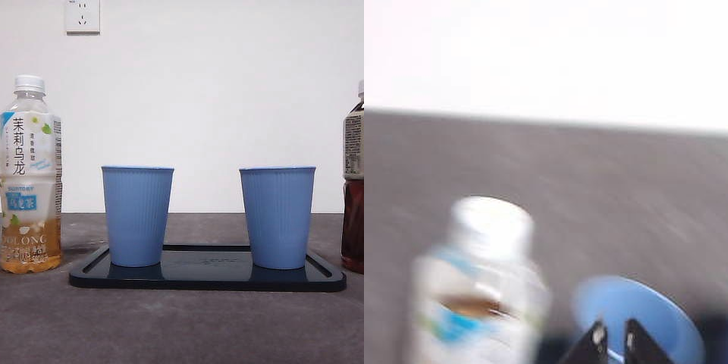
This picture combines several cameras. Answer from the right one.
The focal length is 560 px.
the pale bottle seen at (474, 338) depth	29.4 cm
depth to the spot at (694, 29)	89.1 cm
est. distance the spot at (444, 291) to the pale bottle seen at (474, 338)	3.0 cm
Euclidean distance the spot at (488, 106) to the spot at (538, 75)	8.7 cm
